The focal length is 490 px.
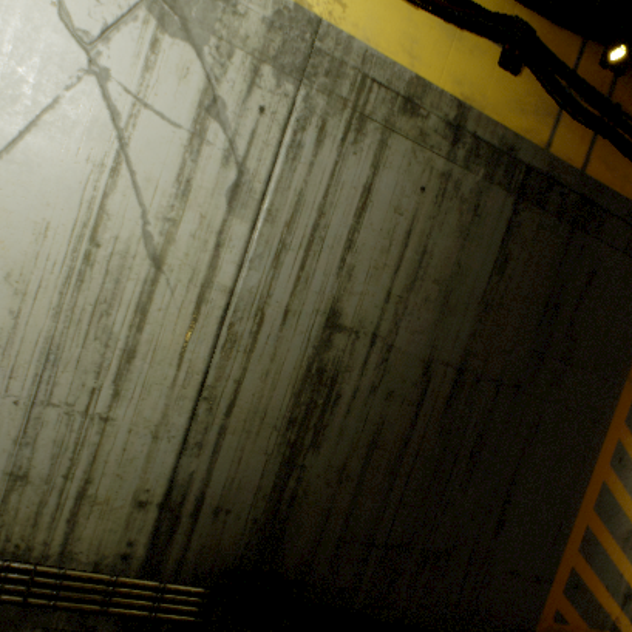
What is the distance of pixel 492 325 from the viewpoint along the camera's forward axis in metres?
4.35

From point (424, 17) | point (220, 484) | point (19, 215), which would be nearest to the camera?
point (19, 215)

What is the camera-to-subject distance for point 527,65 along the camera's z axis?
4346 millimetres

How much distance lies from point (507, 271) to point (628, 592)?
12.8 ft

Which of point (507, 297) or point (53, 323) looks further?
point (507, 297)

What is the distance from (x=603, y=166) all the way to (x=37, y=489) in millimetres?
5417

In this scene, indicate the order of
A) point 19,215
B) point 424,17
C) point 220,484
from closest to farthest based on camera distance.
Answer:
1. point 19,215
2. point 220,484
3. point 424,17

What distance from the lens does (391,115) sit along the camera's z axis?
13.5ft

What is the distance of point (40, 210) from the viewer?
11.8 ft

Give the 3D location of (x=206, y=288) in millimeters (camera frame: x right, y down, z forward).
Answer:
(-791, -175, 3827)

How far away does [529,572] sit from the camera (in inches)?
177

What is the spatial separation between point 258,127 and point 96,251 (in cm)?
145

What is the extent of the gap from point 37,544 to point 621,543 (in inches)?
216

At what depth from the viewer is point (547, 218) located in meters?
4.46

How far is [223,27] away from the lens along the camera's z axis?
12.6ft

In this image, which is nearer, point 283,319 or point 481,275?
point 283,319

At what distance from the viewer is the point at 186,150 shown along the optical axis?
3.80 metres

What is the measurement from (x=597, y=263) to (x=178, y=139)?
3.79 m

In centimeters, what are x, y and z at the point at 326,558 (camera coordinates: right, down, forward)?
(9, 211, 405)

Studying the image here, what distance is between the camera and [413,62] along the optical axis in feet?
13.6

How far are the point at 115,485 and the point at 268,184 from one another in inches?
98.8

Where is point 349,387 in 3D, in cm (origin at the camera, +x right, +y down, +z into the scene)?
(29, 61, 408)

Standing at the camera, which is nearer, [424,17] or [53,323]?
[53,323]
